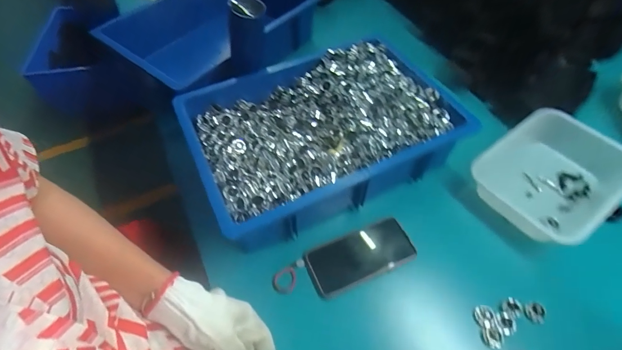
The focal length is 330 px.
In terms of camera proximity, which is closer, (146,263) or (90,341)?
(90,341)

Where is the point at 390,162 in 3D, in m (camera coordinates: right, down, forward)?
(0.129, -0.020, 0.535)

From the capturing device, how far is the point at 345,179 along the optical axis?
0.510 metres

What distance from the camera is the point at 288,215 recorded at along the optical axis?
18.37 inches

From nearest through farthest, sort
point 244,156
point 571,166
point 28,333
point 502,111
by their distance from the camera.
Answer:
1. point 28,333
2. point 244,156
3. point 571,166
4. point 502,111

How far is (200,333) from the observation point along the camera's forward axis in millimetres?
338

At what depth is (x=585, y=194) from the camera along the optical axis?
0.648 meters

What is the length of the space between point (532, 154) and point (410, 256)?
1.166ft

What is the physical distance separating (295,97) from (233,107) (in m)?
0.130

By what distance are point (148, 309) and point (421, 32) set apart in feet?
3.459

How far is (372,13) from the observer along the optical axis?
101.6 cm

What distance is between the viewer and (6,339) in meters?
0.177

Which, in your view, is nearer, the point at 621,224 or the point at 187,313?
the point at 187,313

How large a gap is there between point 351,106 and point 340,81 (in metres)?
0.053

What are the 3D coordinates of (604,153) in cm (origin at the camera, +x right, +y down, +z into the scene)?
(58.2, -4.3, 66.3)

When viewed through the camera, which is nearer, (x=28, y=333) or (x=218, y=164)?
(x=28, y=333)

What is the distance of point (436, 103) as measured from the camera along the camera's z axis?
0.634 metres

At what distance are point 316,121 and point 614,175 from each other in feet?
2.009

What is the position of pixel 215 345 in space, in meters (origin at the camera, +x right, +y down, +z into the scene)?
(-0.099, 0.175, 0.337)

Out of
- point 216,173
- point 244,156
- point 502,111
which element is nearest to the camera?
point 216,173

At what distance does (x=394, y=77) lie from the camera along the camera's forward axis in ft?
2.202

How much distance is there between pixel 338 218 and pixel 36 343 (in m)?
0.471

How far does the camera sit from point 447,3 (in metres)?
0.906
